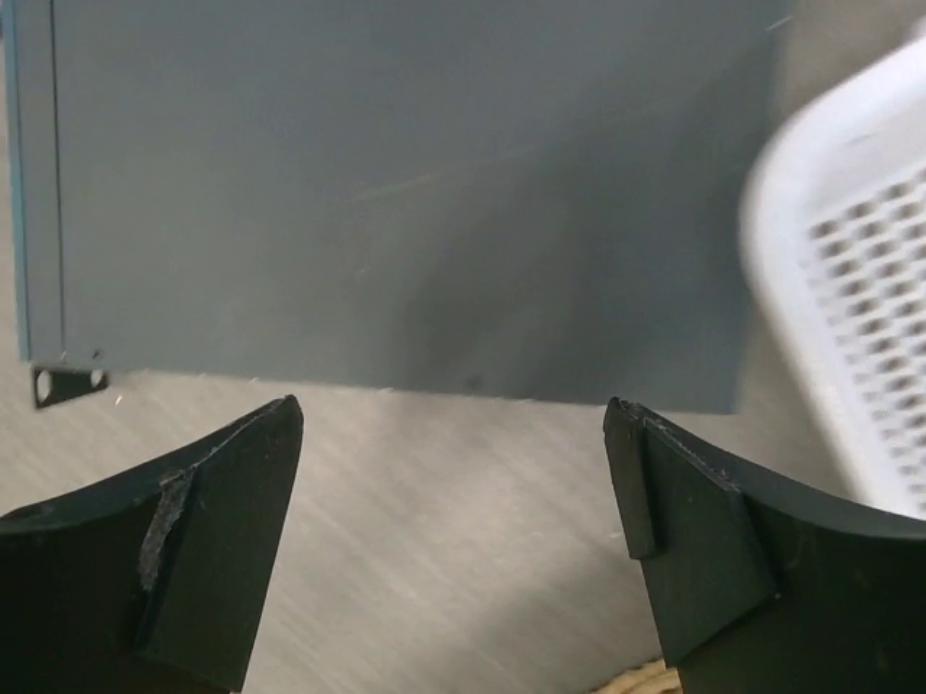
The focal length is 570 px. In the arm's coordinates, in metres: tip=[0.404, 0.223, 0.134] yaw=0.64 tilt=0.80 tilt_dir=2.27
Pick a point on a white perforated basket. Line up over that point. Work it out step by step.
White perforated basket: at (834, 206)
Spot straight below the gripper: (468, 379)
Gap right in the picture ≈ 0.153 m
Gap up in the picture ≈ 0.072 m
Picture right, in the arm's axes = (cos(yaw), sin(yaw)) = (cos(0.64), sin(0.64)) = (0.802, 0.597)
Picture up, in the arm's axes = (-sin(yaw), cos(yaw)) = (-0.597, 0.802)
Move = gap right × picture right + gap up × picture up = 0.153 × (0.802, 0.597) + 0.072 × (-0.597, 0.802) = (0.080, 0.149) m
New position = tip + move = (0.404, 0.223) + (0.080, 0.149) = (0.484, 0.372) m
Length of the move = √(0.080² + 0.149²) = 0.169 m
Lined up before the move (within 0.02 m)? 0.169 ≥ 0.02, so no
